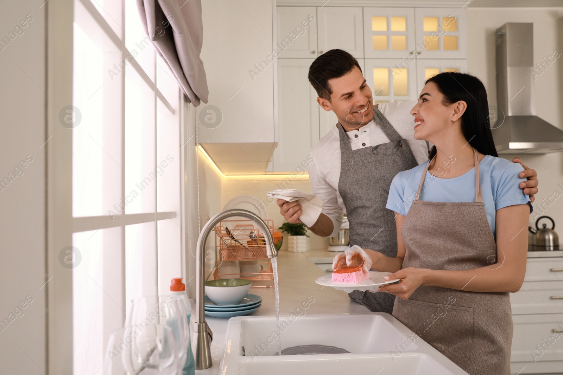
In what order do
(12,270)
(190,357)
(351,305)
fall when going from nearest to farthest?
1. (12,270)
2. (190,357)
3. (351,305)

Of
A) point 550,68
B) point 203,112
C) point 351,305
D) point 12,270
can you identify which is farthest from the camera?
point 550,68

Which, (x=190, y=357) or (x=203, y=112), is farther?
(x=203, y=112)

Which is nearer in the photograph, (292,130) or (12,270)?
(12,270)

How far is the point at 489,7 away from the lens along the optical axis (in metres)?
3.11

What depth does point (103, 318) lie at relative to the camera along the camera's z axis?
68cm

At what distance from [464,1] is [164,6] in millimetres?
2813

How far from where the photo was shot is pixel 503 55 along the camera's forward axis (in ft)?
9.74

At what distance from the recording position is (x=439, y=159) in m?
1.23

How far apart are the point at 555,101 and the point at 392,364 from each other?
10.8 ft

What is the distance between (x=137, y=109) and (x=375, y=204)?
880mm

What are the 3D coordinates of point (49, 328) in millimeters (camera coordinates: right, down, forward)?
(-250, 151, 402)

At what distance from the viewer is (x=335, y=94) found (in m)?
1.43

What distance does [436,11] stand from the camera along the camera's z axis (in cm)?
281

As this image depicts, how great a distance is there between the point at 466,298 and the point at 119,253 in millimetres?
913

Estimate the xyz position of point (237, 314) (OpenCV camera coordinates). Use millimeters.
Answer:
(-139, 401, 1179)

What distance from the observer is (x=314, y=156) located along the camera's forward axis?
160 cm

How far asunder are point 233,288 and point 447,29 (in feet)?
8.62

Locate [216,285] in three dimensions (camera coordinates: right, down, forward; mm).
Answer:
(-223, 339, 1292)

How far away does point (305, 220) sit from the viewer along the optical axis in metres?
1.33

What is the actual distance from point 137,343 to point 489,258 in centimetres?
97

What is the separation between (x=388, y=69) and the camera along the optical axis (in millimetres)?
2811
